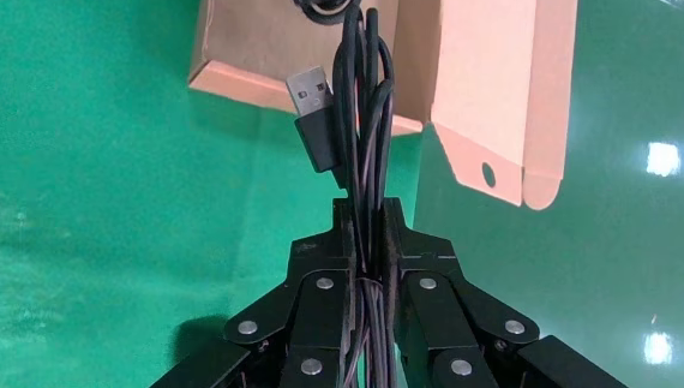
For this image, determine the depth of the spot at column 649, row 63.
655mm.
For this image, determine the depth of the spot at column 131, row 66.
362mm.
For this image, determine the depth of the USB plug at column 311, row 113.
149mm.
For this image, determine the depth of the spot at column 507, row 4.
514mm.
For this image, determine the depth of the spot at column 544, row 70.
557mm.
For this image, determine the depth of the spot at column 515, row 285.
527mm.
